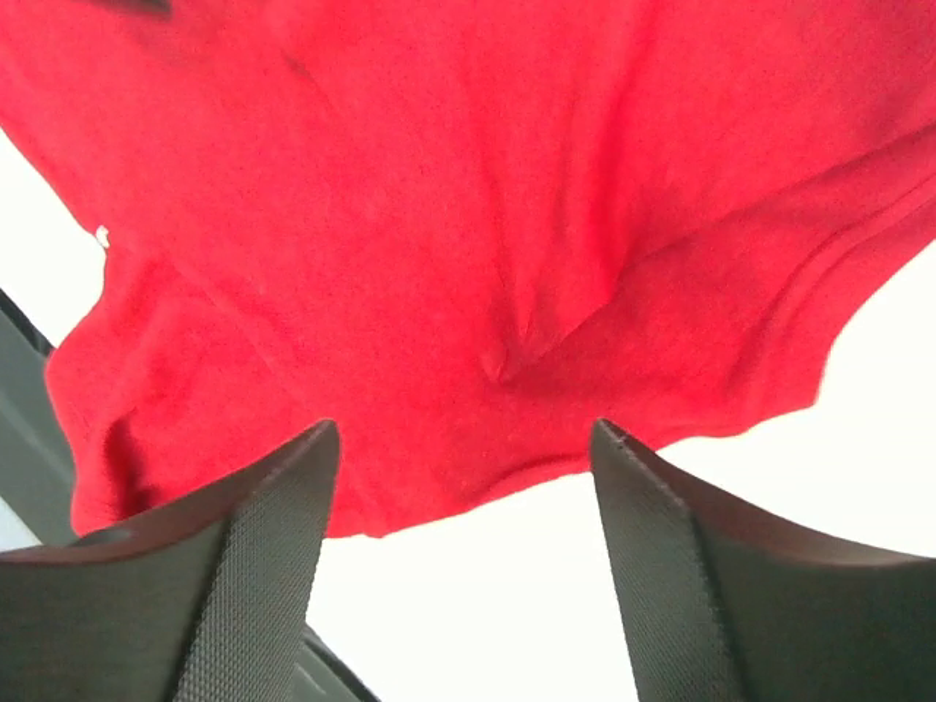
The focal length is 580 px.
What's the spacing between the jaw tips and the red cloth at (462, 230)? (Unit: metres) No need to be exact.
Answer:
0.10 meters
